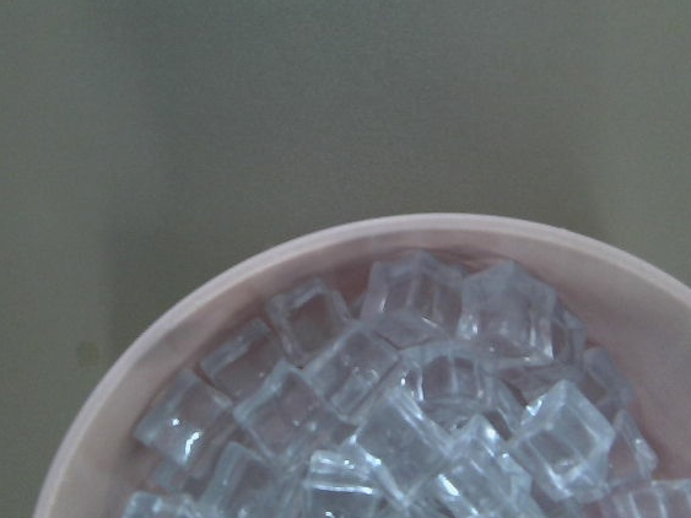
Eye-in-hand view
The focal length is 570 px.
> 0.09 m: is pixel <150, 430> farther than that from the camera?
yes
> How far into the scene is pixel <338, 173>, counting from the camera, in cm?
Depth: 22.8 cm.
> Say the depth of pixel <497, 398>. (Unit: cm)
About 17.5 cm from the camera.
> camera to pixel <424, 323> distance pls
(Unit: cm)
About 17.4 cm.
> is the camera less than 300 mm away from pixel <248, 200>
yes
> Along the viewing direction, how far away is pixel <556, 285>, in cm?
Maybe 16.4 cm.
